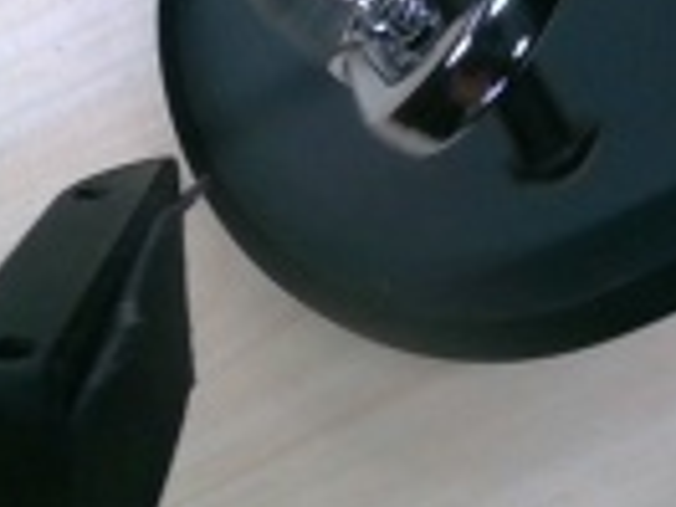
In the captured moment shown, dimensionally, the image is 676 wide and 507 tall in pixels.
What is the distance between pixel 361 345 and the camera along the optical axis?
282 millimetres

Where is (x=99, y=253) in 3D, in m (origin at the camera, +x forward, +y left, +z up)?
(0.084, 0.018, 0.000)

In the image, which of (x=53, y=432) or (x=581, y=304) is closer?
(x=53, y=432)

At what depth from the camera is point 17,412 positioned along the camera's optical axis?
0.231ft

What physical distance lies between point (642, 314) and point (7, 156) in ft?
0.51

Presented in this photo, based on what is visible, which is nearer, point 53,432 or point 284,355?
point 53,432

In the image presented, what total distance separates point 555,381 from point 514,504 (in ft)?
0.11

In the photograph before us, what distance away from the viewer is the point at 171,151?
0.27 metres

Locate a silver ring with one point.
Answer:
[453,17]

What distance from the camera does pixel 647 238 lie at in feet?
0.91

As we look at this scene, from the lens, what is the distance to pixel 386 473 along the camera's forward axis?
0.29 metres

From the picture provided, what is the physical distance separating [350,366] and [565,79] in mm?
89

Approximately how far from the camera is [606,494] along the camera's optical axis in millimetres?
293

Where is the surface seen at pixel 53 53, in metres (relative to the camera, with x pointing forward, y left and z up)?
(0.263, 0.068, 0.048)

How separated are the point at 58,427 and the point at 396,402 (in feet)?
0.72

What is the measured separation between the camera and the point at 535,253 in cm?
27.7

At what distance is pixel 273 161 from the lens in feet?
0.88
